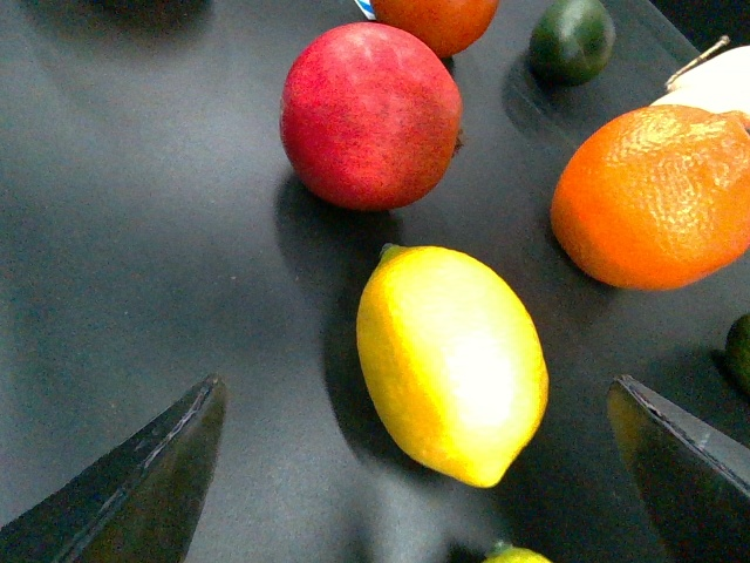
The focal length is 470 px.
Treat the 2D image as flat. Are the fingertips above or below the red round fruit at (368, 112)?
Below

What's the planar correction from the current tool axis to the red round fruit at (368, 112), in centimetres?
Left: 1 centimetre, up: 4 centimetres

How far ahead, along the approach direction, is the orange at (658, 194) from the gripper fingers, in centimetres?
12 centimetres

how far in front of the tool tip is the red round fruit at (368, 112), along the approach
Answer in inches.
4 inches

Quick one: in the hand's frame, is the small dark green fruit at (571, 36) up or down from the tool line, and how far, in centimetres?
Up: 6 centimetres

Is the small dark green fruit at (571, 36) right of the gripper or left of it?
Right

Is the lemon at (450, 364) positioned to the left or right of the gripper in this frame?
Right

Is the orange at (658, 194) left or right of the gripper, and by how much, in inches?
Right: 5 inches

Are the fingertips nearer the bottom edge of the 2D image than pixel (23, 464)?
Nope

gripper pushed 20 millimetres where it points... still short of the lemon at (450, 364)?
Yep

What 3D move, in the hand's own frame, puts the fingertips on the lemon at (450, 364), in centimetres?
Right: 1 centimetre / down: 2 centimetres / forward: 3 centimetres

